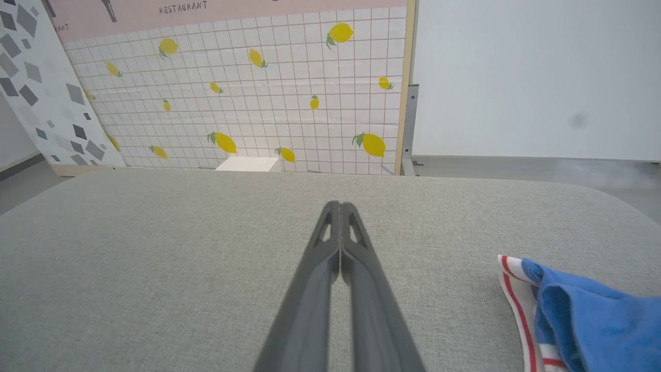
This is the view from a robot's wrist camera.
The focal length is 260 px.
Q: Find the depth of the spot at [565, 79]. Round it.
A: It's roughly 86 centimetres from the lens.
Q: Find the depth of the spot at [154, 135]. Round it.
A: It's roughly 108 centimetres from the lens.
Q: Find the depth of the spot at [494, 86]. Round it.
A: It's roughly 91 centimetres from the lens.
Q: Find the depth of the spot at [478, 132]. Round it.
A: It's roughly 101 centimetres from the lens.
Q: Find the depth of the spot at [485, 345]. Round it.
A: It's roughly 20 centimetres from the lens.
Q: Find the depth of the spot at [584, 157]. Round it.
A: It's roughly 99 centimetres from the lens.
